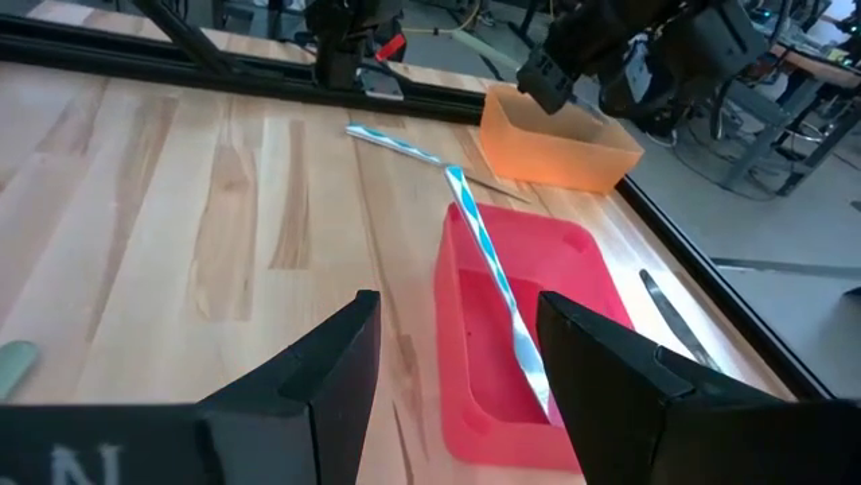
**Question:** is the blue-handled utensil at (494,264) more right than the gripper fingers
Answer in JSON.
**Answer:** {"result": true}

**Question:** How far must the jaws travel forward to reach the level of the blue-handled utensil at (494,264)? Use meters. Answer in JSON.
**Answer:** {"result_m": 0.198}

